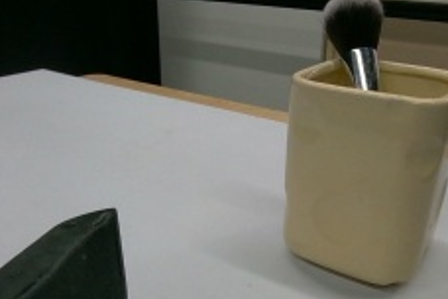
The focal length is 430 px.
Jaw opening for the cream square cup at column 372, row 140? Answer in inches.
Maybe 3.2 inches.
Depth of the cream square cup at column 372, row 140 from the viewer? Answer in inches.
That's 7.8 inches.
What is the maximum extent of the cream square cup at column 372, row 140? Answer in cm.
Roughly 13.0 centimetres at its longest.
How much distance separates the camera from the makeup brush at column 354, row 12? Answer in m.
0.241 metres, roughly.
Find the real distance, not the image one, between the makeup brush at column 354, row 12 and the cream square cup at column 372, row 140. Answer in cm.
Estimated: 9.0 centimetres.
